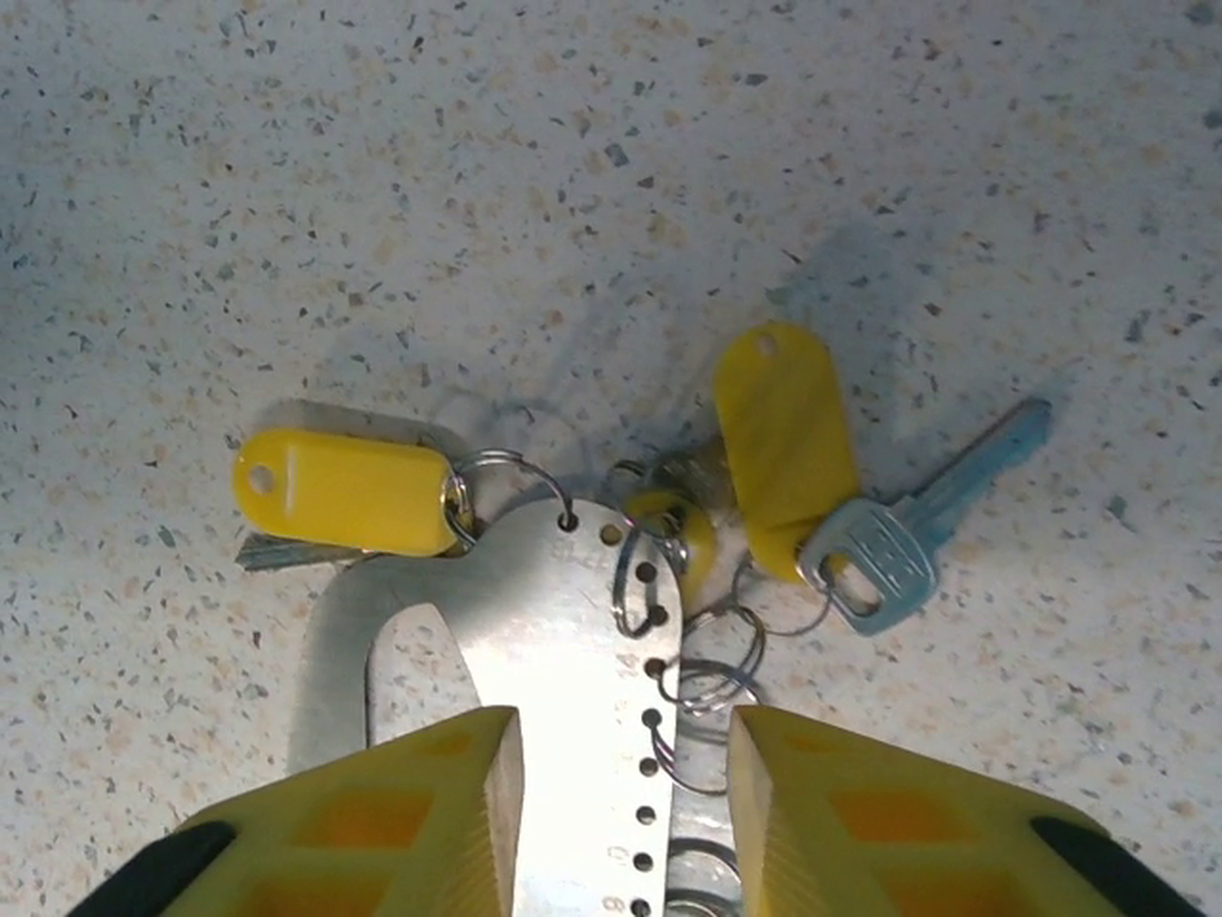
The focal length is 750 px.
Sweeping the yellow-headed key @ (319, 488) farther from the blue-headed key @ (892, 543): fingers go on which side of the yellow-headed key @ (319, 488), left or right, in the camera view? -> Right
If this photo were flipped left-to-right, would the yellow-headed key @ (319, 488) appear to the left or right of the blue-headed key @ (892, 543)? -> Right
